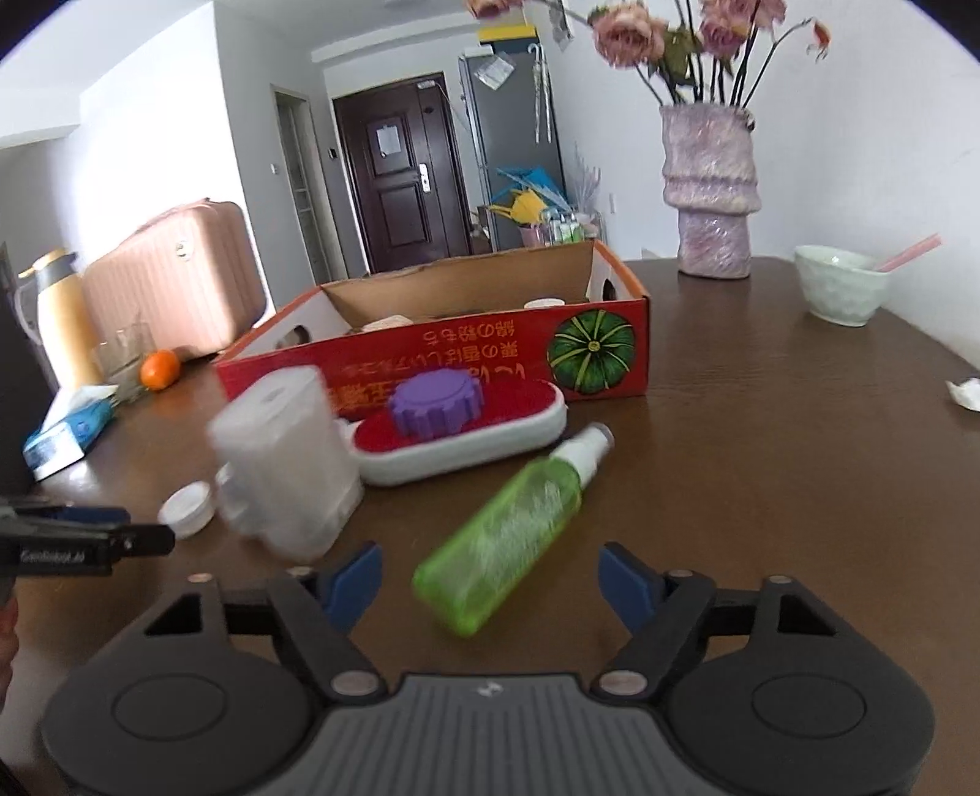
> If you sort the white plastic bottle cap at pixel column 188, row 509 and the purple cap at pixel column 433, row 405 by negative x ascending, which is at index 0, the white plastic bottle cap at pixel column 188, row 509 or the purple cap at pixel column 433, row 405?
the purple cap
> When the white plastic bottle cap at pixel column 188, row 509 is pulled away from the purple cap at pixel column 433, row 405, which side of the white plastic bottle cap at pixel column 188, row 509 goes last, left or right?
right
